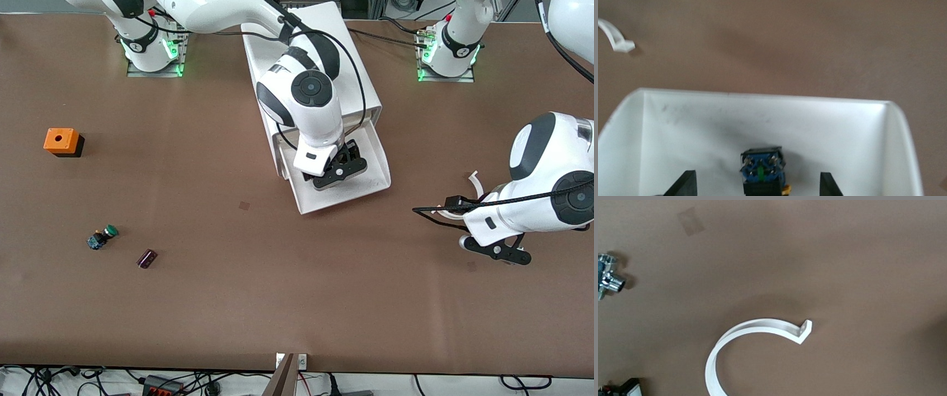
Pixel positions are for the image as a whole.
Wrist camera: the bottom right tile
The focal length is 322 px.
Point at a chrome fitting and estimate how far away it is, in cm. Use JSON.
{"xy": [602, 276], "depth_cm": 39.2}
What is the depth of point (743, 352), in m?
0.442
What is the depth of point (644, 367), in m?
0.450
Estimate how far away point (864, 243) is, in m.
0.392
